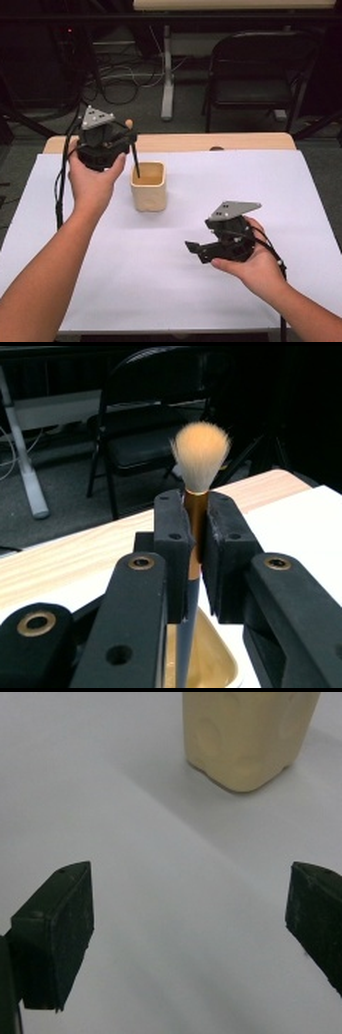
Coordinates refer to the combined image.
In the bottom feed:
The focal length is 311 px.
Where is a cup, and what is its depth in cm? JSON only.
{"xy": [247, 735], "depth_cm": 20.7}
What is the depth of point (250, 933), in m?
0.19
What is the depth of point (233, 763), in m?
0.23
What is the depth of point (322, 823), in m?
0.24
